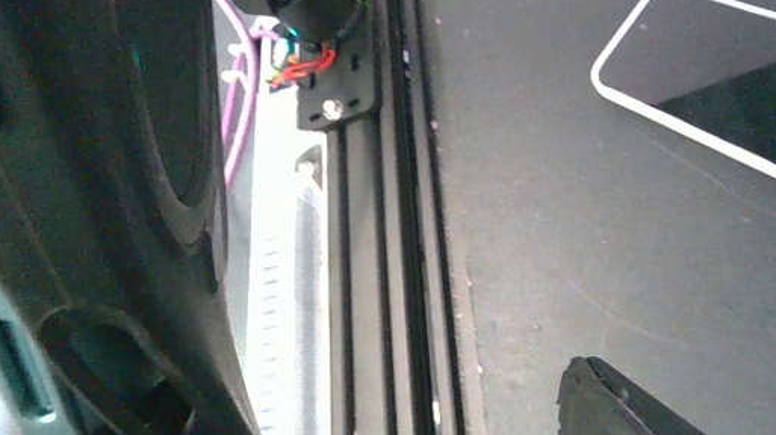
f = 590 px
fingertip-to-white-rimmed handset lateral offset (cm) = right 19
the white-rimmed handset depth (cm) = 31
